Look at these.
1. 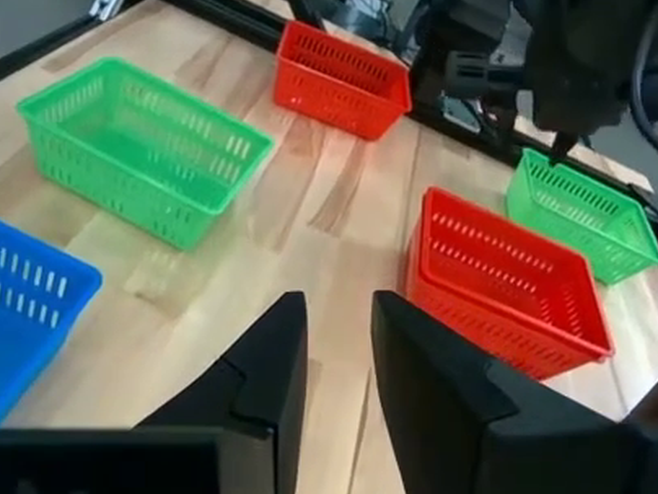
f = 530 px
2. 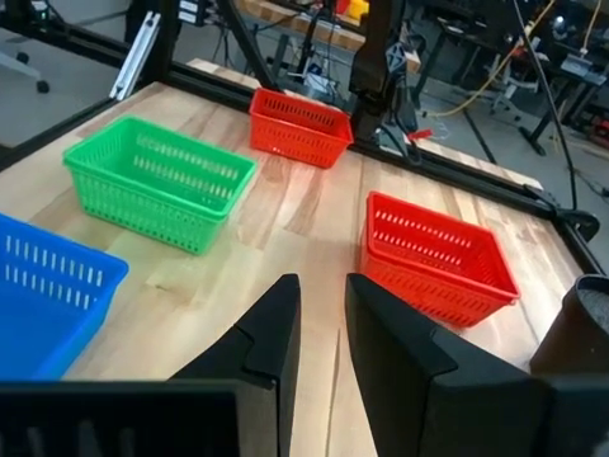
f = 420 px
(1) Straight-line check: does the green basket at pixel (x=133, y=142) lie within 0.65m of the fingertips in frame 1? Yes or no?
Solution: yes
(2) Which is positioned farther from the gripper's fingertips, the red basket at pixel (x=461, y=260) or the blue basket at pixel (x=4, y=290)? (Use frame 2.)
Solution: the red basket
